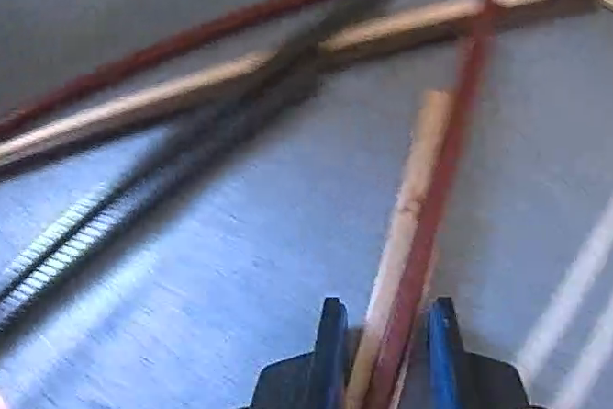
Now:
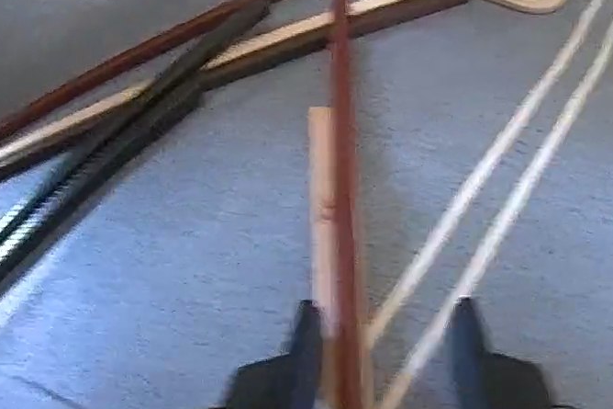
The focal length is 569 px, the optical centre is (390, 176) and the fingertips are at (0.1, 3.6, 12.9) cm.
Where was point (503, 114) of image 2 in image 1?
out of view
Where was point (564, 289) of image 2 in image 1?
out of view
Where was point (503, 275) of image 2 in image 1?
out of view
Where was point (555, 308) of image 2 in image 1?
out of view
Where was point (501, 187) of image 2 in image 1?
out of view
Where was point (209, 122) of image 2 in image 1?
[332, 110]
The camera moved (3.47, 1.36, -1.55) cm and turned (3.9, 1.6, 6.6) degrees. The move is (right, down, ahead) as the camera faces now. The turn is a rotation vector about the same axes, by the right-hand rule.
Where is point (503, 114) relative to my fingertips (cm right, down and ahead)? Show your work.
In image 1: out of view, so can't triangulate
Depth ≈ 18.5 cm
Right of the camera = (x - centre x) × depth / focal length = (503 - 390) × 18.5 / 569 = 3.7 cm
Down from the camera = (y - centre y) × depth / focal length = (114 - 176) × 18.5 / 569 = -2.0 cm
Offset = (right, down, depth) - fingertips = (3.7, -2.0, 18.5) - (0.1, 3.6, 12.9) = (3.6, -5.6, 5.6) cm
Is that point where the fingertips would close? no
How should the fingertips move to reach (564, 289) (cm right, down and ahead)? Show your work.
In image 1: out of view, so can't triangulate
Depth ≈ 14.6 cm
Right of the camera ≈ 4.7 cm
Down from the camera ≈ 3.0 cm
Offset = (right, down, depth) - fingertips = (4.7, 3.0, 14.6) - (0.1, 3.6, 12.9) = (4.6, -0.6, 1.7) cm
Is that point where the fingertips would close? no
